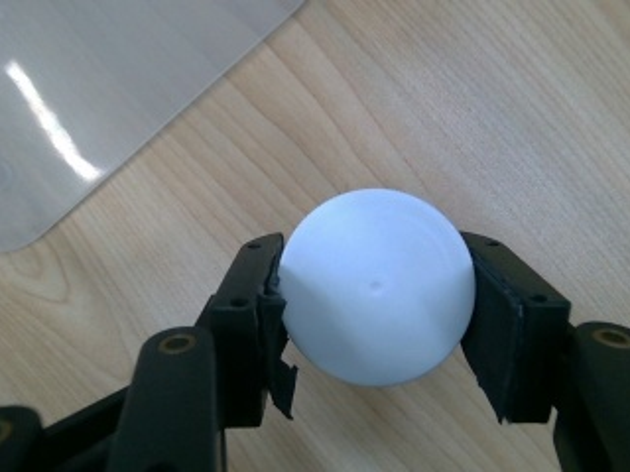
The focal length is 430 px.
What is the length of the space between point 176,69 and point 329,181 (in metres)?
0.07

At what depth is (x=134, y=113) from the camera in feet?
0.51

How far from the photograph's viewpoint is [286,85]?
0.507 ft

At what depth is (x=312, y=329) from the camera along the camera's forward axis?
0.282 feet

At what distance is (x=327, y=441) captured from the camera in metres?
0.15

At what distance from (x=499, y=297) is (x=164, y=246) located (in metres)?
0.12

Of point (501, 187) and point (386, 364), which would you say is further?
point (501, 187)

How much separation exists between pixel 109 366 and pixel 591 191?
183 millimetres

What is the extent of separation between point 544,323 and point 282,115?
114 mm

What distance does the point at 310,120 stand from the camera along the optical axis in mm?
154

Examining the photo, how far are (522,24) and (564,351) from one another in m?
0.13

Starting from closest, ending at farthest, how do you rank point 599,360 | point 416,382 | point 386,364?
point 599,360 → point 386,364 → point 416,382

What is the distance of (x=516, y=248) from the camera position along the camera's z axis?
148 millimetres

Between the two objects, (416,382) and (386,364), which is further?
(416,382)

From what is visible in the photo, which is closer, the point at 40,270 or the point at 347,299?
the point at 347,299

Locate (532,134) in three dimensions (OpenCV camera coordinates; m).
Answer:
(0.078, -0.036, 0.149)

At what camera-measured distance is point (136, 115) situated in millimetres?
157

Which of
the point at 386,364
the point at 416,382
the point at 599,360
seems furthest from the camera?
the point at 416,382

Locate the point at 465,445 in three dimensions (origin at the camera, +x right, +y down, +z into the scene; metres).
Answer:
(0.053, 0.074, 0.147)

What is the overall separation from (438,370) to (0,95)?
18.7cm

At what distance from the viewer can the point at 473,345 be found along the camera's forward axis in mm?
88

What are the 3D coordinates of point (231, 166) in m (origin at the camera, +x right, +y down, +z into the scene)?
(-0.030, -0.025, 0.155)

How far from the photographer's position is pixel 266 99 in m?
0.15
